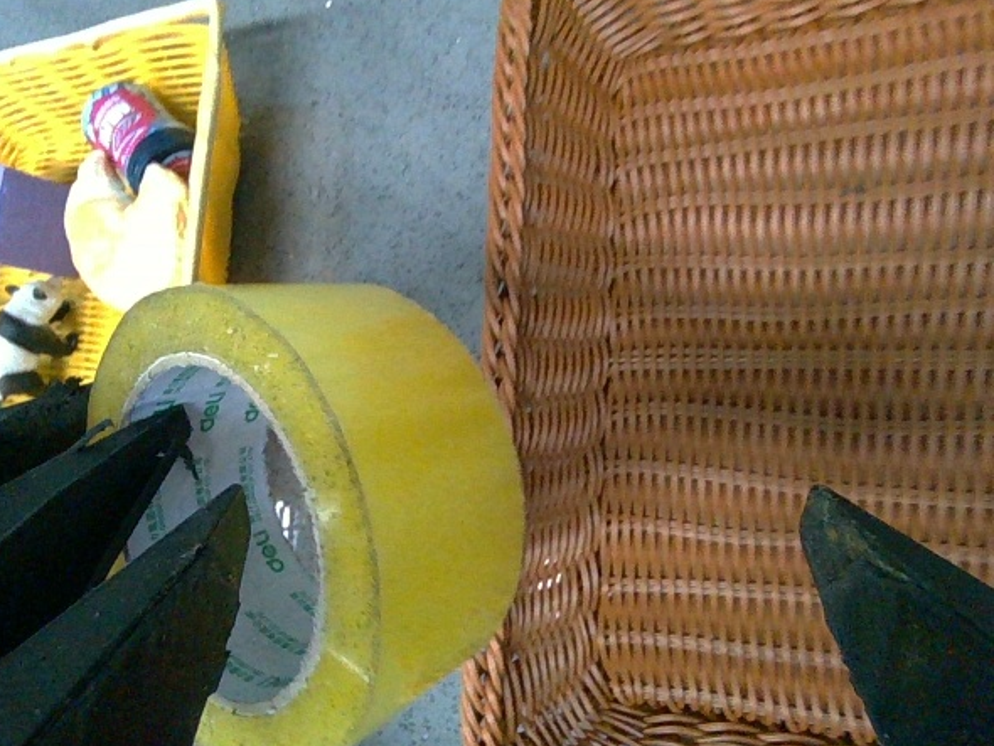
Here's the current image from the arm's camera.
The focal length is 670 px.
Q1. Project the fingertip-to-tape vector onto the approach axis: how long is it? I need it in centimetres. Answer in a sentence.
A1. The along-axis distance from the fingertips to the tape works out to 2.9 cm.

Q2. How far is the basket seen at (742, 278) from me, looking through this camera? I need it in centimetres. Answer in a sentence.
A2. The depth of the basket seen at (742, 278) is 26.4 cm.

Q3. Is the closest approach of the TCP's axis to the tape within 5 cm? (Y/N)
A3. Y.

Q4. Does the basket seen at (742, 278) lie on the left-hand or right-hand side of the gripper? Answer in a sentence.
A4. Relative to the gripper, the basket seen at (742, 278) is on the right.

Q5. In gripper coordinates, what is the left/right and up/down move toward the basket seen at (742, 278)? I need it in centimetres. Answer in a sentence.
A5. Aligning the claw with the basket seen at (742, 278) in the gripper frame takes 10.4 cm right and 3.7 cm down.

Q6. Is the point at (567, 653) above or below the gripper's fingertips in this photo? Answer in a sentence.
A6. The point at (567, 653) appears below the gripper's fingertips in the photo.

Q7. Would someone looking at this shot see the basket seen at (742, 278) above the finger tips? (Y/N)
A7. Y.

